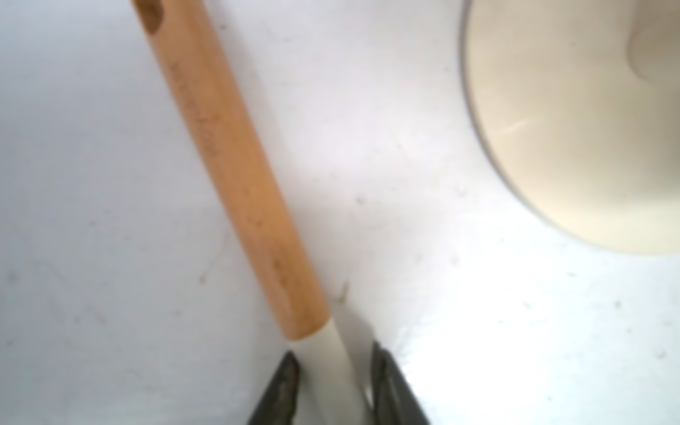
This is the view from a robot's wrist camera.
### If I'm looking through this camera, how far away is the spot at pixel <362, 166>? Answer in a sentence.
The spot at pixel <362, 166> is at a depth of 3.8 inches.

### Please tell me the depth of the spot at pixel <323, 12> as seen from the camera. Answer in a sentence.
From where the picture was taken, the spot at pixel <323, 12> is about 3.7 inches away.

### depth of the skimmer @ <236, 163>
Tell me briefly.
The scene depth at the skimmer @ <236, 163> is 3.1 inches.

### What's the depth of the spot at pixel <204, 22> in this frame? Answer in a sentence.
Relative to the camera, the spot at pixel <204, 22> sits at a depth of 3.1 inches.

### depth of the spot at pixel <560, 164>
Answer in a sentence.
The range from the camera to the spot at pixel <560, 164> is 3.8 inches.

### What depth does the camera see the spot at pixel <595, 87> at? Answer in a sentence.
The spot at pixel <595, 87> is at a depth of 3.8 inches.

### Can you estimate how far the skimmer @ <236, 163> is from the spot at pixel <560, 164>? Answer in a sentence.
The straight-line distance between the spot at pixel <560, 164> and the skimmer @ <236, 163> is 4.4 inches.

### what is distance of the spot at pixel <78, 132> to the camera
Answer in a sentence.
The distance between the lens and the spot at pixel <78, 132> is 3.5 inches.

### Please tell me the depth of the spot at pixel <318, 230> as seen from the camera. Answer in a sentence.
From the viewpoint of this photo, the spot at pixel <318, 230> is 3.8 inches away.

